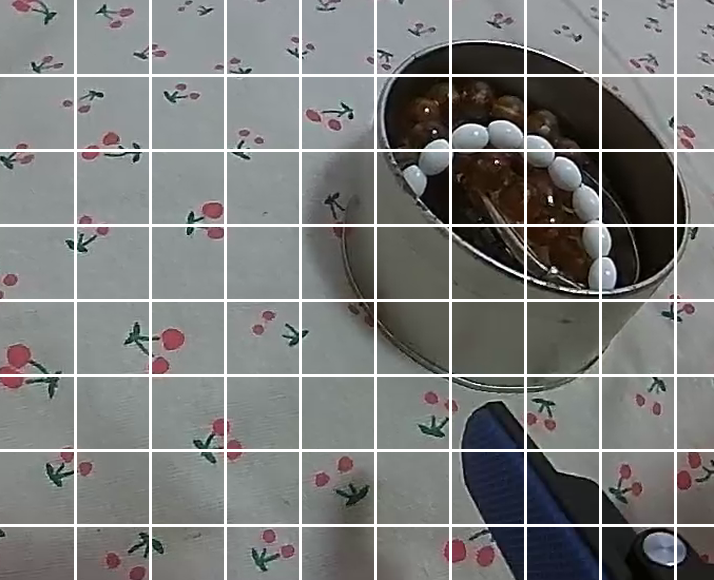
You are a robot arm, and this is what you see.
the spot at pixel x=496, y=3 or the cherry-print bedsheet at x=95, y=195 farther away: The spot at pixel x=496, y=3
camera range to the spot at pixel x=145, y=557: 14 centimetres
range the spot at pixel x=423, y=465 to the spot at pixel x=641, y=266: 9 centimetres
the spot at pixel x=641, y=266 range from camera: 19 centimetres
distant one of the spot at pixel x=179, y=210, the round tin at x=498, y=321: The spot at pixel x=179, y=210
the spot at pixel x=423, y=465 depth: 16 centimetres
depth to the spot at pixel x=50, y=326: 16 centimetres
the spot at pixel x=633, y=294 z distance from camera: 15 centimetres
